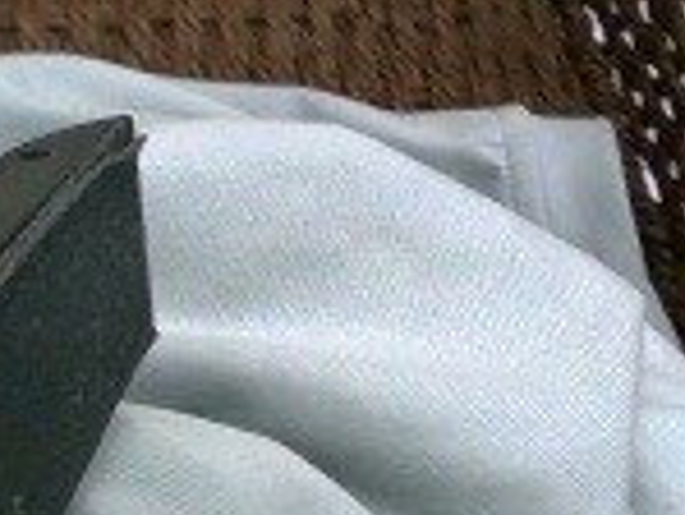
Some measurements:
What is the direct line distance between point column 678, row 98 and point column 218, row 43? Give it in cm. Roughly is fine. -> Point column 678, row 98 and point column 218, row 43 sit about 11 centimetres from each other.
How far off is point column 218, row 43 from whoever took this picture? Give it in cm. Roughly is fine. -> Judging by eye, point column 218, row 43 is 25 centimetres from the camera.
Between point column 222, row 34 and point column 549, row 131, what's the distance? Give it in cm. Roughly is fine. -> Measured in 3D, the distance from point column 222, row 34 to point column 549, row 131 is 9 centimetres.
